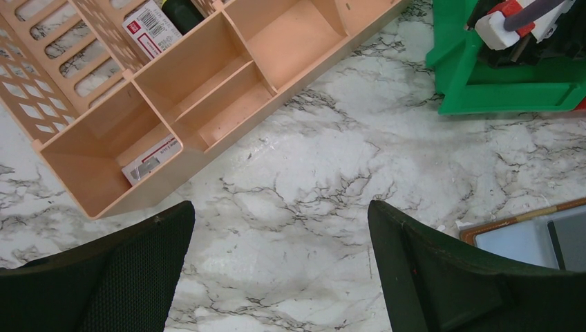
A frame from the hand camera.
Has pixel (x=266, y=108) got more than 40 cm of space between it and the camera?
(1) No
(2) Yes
(1)

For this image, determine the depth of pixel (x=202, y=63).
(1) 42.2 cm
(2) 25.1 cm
(2)

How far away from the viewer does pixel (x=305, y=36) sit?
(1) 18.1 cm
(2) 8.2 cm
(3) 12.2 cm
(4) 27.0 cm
(4)

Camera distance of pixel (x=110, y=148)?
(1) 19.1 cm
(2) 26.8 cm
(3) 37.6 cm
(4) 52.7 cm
(2)

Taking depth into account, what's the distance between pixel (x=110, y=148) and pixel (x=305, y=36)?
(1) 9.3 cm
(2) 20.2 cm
(2)

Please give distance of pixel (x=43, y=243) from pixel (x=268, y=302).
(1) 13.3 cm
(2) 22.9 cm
(2)

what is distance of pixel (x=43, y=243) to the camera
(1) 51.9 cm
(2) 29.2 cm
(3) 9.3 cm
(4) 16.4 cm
(2)

